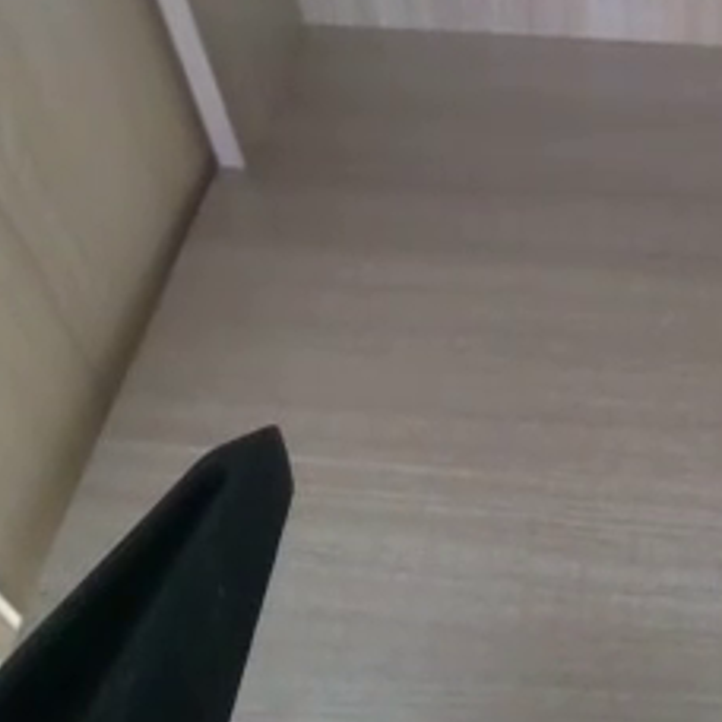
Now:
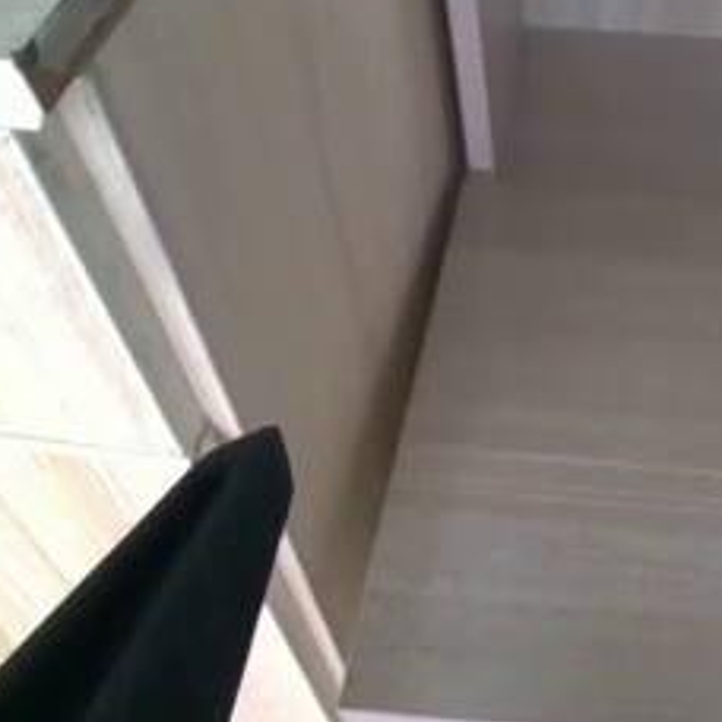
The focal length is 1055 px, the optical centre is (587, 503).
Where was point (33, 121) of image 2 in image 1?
out of view
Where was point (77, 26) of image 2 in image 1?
out of view
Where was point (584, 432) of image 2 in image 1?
[286, 428]
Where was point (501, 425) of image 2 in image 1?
[205, 422]
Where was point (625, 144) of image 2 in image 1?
[384, 141]
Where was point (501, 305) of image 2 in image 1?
[228, 302]
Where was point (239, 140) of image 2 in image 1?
out of view
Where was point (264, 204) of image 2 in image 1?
out of view
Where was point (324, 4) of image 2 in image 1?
out of view
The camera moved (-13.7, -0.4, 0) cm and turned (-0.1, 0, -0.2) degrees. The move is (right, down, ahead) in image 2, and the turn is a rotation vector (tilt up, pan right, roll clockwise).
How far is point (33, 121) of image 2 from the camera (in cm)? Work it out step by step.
Match in image 1: out of view, so can't triangulate
Depth: about 23.1 cm
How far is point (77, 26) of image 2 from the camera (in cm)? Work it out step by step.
Match in image 1: out of view, so can't triangulate
Depth: about 23.8 cm
